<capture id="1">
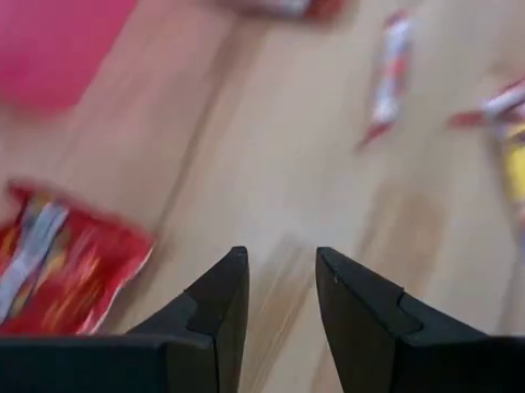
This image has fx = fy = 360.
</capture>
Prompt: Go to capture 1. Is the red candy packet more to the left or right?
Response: left

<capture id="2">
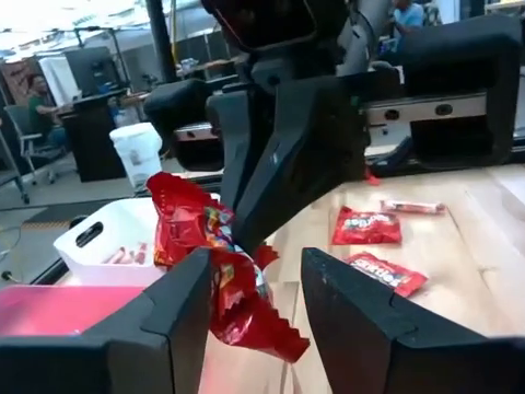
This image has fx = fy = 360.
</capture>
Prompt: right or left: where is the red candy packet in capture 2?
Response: right

